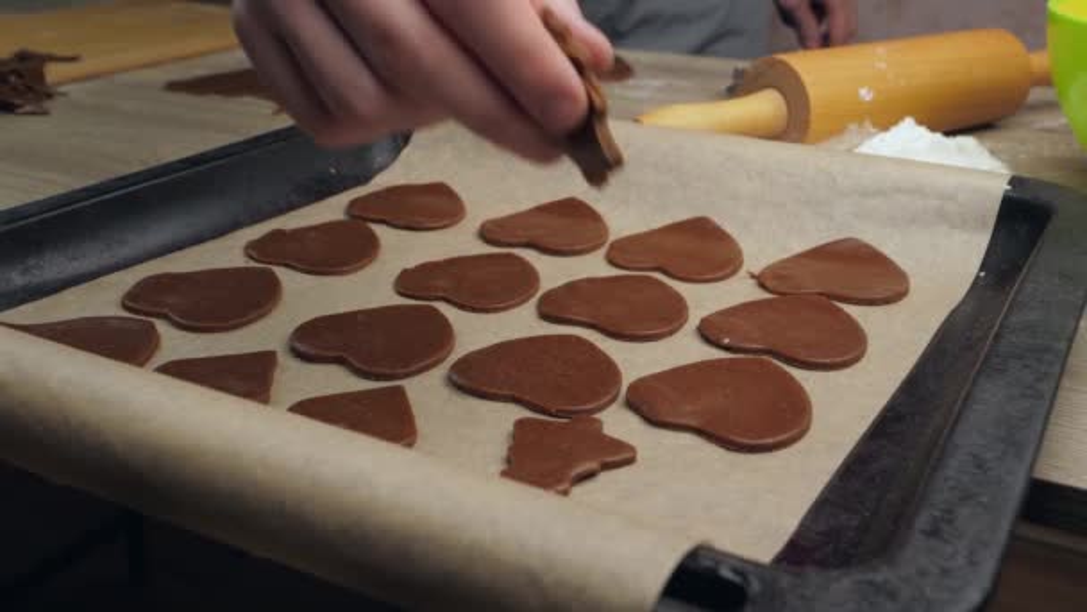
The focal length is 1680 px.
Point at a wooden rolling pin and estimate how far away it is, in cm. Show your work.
Position in the image: (871, 88)
Edges: (639, 120), (1046, 67)
Size in pixels = √((1046 − 639)² + (120 − 67)²) = 410 px
Real size ≈ 29.4 cm
Depth = focal length × real size ÷ size in pixels = 1680 × 29.4 ÷ 410 = 120.5 cm
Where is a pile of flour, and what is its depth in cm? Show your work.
Position in the image: (930, 147)
Edges: (860, 144), (1007, 169)
Size in pixels = √((1007 − 860)² + (169 − 144)²) = 149 px
Real size ≈ 9.9 cm
Depth = focal length × real size ÷ size in pixels = 1680 × 9.9 ÷ 149 = 111.6 cm
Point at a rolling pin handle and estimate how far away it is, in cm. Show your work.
Position in the image: (728, 115)
Edges: (639, 119), (787, 113)
Size in pixels = √((787 − 639)² + (119 − 113)²) = 148 px
Real size ≈ 10.4 cm
Depth = focal length × real size ÷ size in pixels = 1680 × 10.4 ÷ 148 = 118.1 cm
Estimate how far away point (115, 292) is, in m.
0.995
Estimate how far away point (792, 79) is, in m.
1.182
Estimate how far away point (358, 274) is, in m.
1.036
